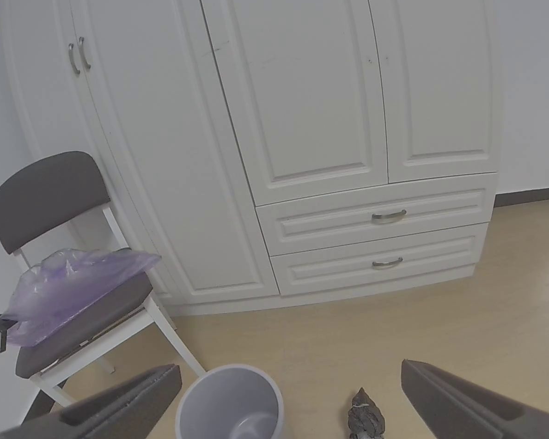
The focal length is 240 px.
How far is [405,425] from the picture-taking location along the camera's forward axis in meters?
0.414

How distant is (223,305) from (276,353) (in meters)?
0.311

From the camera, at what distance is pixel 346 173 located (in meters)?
0.653

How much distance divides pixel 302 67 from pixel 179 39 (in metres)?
0.324

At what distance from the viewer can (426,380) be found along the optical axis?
2.46 inches

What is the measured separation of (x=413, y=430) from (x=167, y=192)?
0.956 m

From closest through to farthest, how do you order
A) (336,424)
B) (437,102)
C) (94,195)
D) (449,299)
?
(336,424) → (437,102) → (94,195) → (449,299)

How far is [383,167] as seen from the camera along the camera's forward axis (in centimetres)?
63.5

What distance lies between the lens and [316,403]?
21.23 inches

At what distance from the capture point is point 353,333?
72.4 centimetres

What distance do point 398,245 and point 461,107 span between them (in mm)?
465

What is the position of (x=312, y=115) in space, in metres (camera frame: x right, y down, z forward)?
(0.095, -0.270, 0.595)

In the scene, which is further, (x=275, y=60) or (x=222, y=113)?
(x=222, y=113)

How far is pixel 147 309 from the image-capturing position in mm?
488

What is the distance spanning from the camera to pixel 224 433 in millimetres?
475

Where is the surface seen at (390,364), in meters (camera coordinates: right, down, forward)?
(0.344, 0.425, 0.584)

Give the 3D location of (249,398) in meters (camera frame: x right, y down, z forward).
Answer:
(-0.067, 0.444, 0.500)

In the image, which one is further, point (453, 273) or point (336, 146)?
point (453, 273)

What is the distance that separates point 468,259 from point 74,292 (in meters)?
1.219

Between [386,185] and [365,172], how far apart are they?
74 millimetres

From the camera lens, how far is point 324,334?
752 mm

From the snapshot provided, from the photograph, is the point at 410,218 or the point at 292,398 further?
the point at 410,218

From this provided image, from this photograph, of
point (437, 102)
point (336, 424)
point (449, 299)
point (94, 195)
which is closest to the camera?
point (336, 424)
